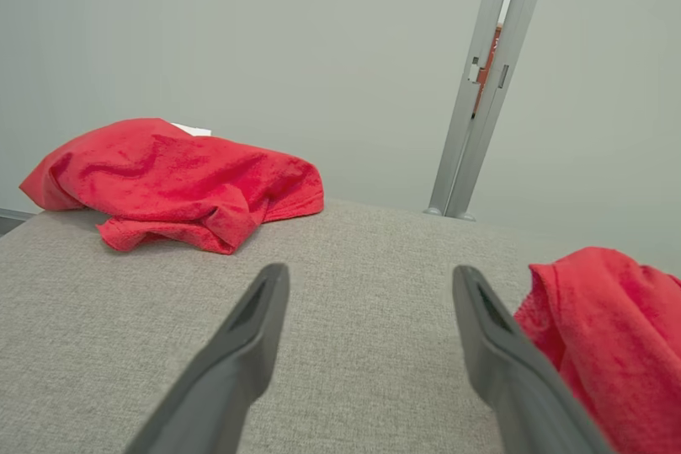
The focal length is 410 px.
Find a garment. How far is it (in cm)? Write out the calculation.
Position in the image: (187, 188)
Endpoints: (24, 180), (322, 190)
Apparent size = sqrt((322 - 24)**2 + (190 - 180)**2) = 298 px
Physical size ~ 27.8 cm
Distance = focal length * physical size / apparent size = 410 * 27.8 / 298 = 38.2 cm
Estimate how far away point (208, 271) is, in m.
0.302
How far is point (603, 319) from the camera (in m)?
0.175
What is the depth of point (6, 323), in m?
0.243
